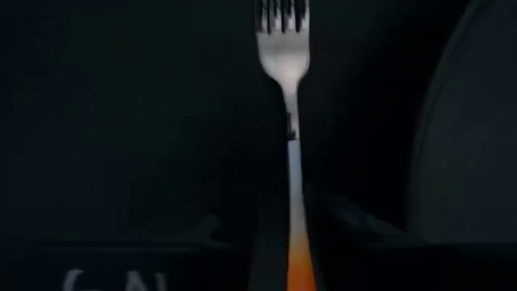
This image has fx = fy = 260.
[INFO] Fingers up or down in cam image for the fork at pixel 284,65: Up.
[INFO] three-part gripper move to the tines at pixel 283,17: 0 inches left; 3 inches up; 1 inch forward.
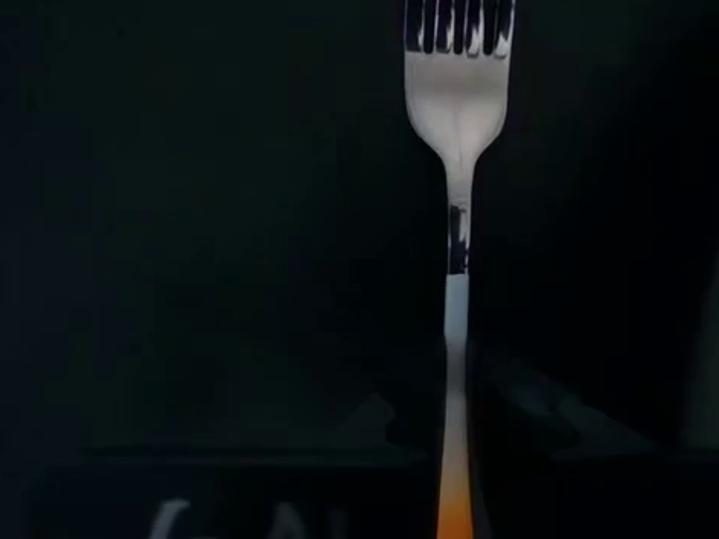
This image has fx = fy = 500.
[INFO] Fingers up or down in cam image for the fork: Up.
